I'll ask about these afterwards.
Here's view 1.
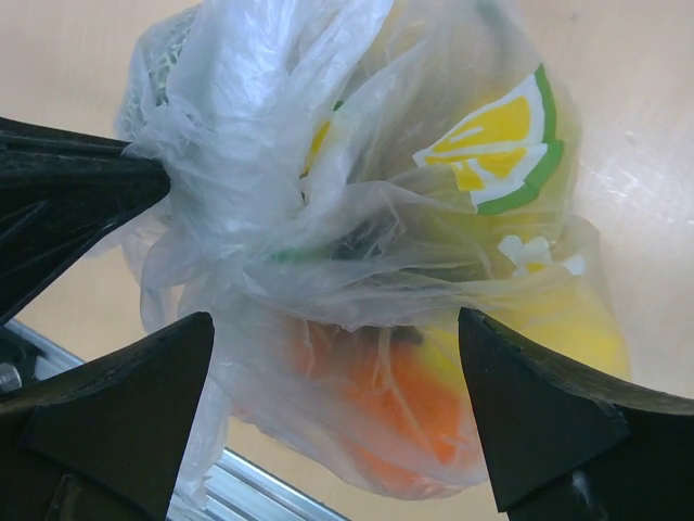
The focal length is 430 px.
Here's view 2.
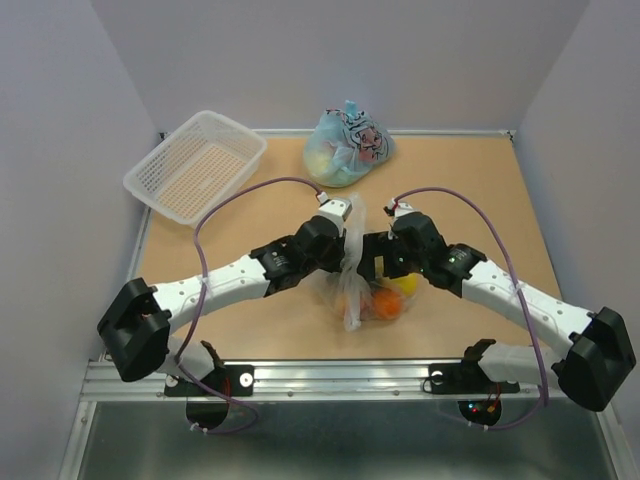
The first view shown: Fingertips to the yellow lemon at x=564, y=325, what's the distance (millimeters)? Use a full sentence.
The distance from the fingertips to the yellow lemon at x=564, y=325 is 116 millimeters.
